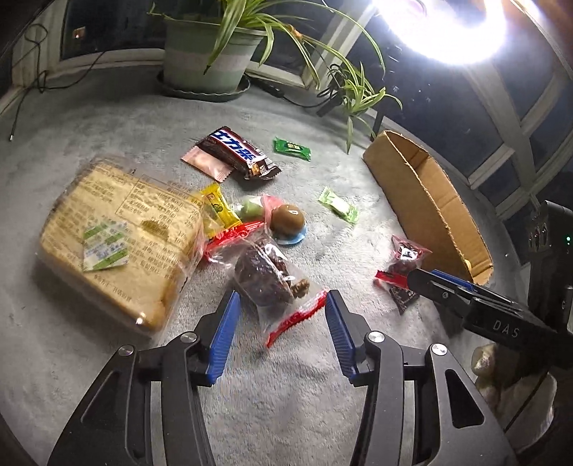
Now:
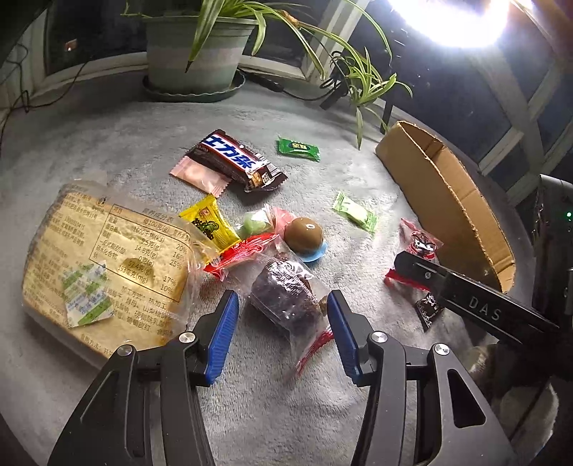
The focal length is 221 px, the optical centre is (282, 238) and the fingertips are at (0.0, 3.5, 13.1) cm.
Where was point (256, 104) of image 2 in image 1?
[259, 107]
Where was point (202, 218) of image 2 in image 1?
[208, 201]
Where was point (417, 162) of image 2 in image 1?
[399, 168]
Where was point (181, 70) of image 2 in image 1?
[198, 72]
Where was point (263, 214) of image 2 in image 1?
[258, 199]
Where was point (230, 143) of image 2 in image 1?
[234, 138]
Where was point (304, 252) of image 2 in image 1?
[288, 234]
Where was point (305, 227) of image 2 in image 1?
[289, 212]
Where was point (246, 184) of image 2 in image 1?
[246, 173]
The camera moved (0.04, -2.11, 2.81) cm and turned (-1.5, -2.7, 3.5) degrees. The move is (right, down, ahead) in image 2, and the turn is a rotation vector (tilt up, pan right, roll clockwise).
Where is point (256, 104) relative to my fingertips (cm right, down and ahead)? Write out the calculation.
Match in image 1: (259, 107)
Lens distortion: too large to triangulate
Depth by eye ~ 25.6 cm
Right of the camera ~ -3.5 cm
Down from the camera ~ -18.0 cm
From the fingertips = (right, down, depth) - fingertips = (-3.5, -18.0, 25.6) - (0.0, 3.5, 13.1) = (-3.5, -21.5, 12.5) cm
Between the fingers? no
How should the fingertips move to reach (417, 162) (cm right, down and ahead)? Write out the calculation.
Match in image 1: (399, 168)
Lens distortion: noticeable, but triangulation still works here
With the camera's turn undone = (399, 168) rotated by (1.5, 2.7, -3.5) degrees = (409, 152)
Disparity in y = 152 - 162 = -10 px
Pixels from centre = 152 - 238 = -86 px
Depth = (focal length * move down - pixels from centre * move ahead) / disparity = (221 * (-2.11) - (-86) * 2.81) / (-10) = (-466.31 - (-241.66)) / (-10) = -224.65 / (-10) = 22.5 cm
Right of the camera ~ 16.7 cm
Down from the camera ~ -9.3 cm
From the fingertips = (right, down, depth) - fingertips = (16.7, -9.3, 22.5) - (0.0, 3.5, 13.1) = (16.7, -12.8, 9.4) cm
Between the fingers? no
